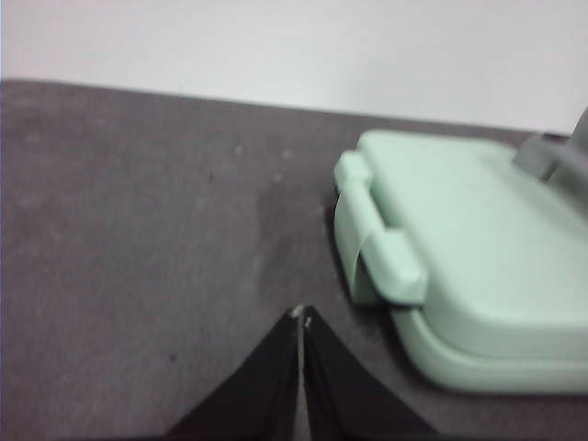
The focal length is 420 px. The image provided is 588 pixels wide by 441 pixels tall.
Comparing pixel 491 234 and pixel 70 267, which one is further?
pixel 70 267

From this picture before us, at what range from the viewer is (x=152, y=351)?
0.870ft

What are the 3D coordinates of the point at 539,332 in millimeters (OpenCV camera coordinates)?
(123, 57, 216)

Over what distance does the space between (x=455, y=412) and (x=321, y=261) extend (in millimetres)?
155

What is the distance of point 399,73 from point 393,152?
38.6 cm

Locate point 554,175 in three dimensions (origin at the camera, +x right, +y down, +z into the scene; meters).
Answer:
(0.202, -0.037, 0.335)

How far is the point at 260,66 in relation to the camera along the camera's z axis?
26.31 inches

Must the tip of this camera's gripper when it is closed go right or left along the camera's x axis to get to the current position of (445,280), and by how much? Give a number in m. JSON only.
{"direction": "right", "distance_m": 0.078}

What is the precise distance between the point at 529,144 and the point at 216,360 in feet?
0.988

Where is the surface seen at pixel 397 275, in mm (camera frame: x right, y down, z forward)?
(56, 31, 241)

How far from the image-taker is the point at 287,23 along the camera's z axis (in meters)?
0.636

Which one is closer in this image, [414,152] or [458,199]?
[458,199]

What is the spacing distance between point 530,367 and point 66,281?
307 millimetres

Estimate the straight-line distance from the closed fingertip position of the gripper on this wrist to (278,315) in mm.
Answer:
187

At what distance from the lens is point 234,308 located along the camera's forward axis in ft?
1.001

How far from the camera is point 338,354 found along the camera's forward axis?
0.091 meters

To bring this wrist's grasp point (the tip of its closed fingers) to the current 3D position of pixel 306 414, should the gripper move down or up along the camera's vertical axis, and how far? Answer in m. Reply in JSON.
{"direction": "down", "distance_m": 0.084}

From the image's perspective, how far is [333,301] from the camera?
324 mm

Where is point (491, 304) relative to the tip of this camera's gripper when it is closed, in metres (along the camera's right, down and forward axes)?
(0.097, 0.014, 0.093)

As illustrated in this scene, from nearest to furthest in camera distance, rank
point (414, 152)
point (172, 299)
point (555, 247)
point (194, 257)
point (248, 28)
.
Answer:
1. point (555, 247)
2. point (172, 299)
3. point (194, 257)
4. point (414, 152)
5. point (248, 28)

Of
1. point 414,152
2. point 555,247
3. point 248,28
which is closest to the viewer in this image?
point 555,247

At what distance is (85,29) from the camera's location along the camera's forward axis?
0.611 metres

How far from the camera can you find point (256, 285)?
0.328m

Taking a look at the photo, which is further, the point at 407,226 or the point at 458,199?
the point at 458,199

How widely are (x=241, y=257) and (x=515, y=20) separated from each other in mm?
610

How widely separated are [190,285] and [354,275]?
12.4 centimetres

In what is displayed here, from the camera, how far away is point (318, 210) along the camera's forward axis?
1.425 feet
